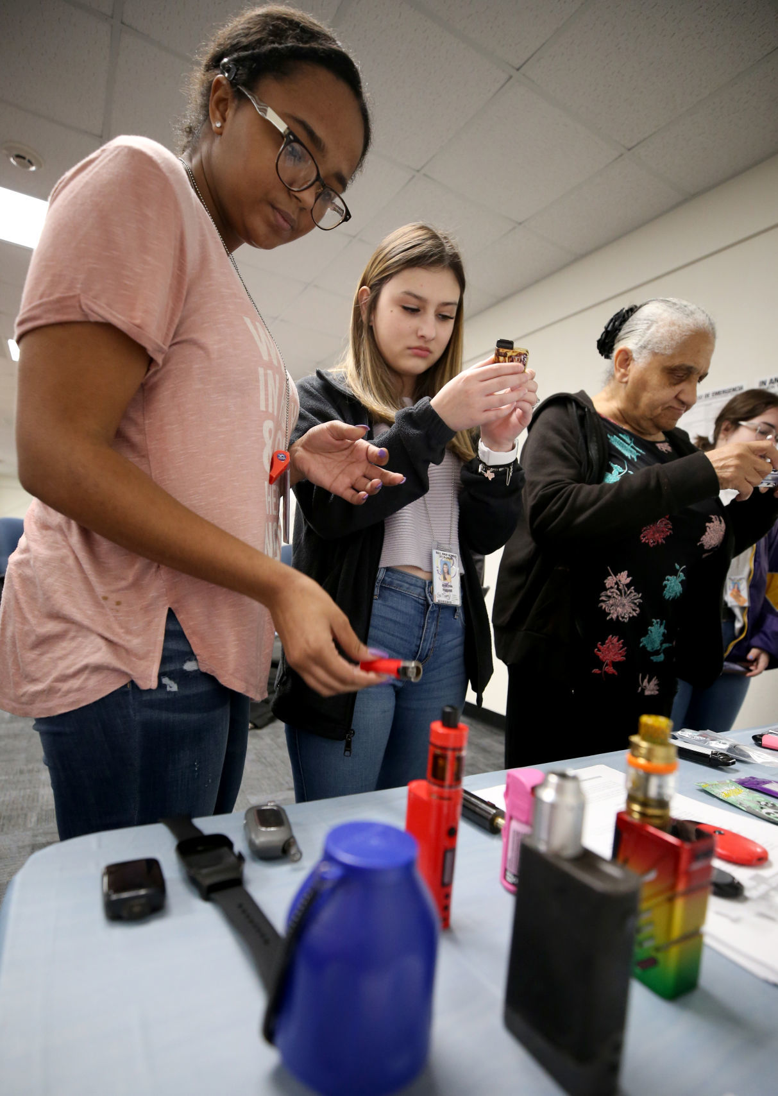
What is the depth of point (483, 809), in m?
0.68
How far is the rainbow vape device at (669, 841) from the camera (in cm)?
42.8
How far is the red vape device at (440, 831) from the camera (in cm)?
47.6
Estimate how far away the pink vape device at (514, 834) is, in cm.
54.2
